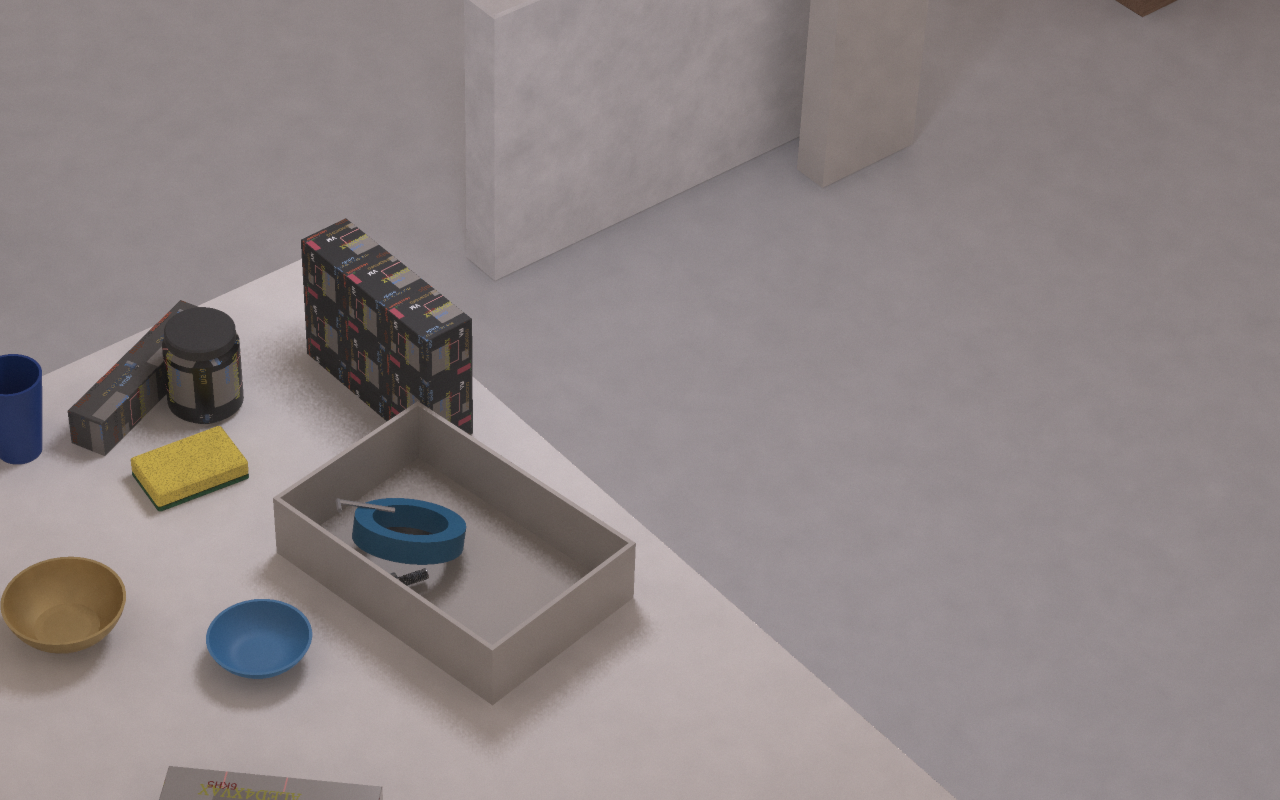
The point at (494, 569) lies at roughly 2.99 meters from the camera.
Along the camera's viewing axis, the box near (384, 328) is 3.07 meters out.
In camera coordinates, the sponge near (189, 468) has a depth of 3.05 meters.
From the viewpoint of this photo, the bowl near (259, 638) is 2.90 meters away.
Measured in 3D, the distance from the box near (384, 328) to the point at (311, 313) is 0.14 meters.
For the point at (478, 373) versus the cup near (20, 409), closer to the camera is the cup near (20, 409).
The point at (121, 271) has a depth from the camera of 4.27 meters.
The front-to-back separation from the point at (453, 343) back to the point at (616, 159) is 1.27 meters.
